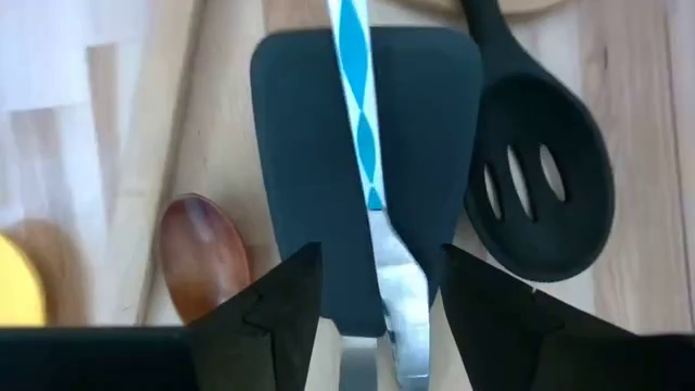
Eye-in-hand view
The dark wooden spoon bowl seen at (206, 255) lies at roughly 15.0 cm from the camera.
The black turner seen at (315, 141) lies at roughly 12.2 cm from the camera.
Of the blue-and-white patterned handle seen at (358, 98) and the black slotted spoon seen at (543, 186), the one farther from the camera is the black slotted spoon.
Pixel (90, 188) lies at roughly 17.0 cm from the camera.
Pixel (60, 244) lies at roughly 17.2 cm from the camera.
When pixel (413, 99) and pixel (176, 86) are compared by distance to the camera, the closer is pixel (413, 99).
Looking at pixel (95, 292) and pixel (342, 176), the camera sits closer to pixel (342, 176).
